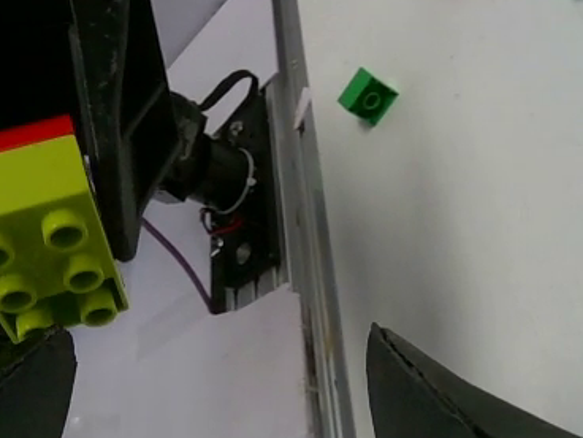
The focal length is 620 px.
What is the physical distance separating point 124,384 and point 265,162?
0.308 meters

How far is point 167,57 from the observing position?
0.861 metres

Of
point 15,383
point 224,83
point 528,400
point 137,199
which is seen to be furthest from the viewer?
point 224,83

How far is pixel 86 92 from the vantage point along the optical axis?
7.07 inches

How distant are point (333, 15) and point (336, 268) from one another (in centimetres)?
26.2

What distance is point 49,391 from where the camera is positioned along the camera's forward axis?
12.3 centimetres

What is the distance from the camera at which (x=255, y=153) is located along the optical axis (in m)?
0.609

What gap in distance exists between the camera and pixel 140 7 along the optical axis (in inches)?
8.33

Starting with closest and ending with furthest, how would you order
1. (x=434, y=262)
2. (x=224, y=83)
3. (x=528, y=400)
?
(x=528, y=400)
(x=434, y=262)
(x=224, y=83)

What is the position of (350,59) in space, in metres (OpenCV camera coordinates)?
(0.051, -0.139, 0.561)

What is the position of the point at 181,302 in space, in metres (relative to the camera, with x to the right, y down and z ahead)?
(-0.117, 0.088, 0.647)

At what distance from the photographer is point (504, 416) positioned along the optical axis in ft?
0.300

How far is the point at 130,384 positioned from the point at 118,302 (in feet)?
1.836

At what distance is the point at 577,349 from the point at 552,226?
0.237 feet

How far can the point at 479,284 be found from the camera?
0.382 metres

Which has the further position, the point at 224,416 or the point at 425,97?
the point at 224,416

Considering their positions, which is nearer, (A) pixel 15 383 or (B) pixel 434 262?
(A) pixel 15 383

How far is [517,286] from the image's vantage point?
1.190ft

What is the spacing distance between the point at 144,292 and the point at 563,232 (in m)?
0.494

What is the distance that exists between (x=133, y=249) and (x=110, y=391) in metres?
0.592

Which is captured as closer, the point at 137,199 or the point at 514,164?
the point at 137,199

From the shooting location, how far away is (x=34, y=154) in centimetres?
13.7

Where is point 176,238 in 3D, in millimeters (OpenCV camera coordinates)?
(-130, 23, 696)
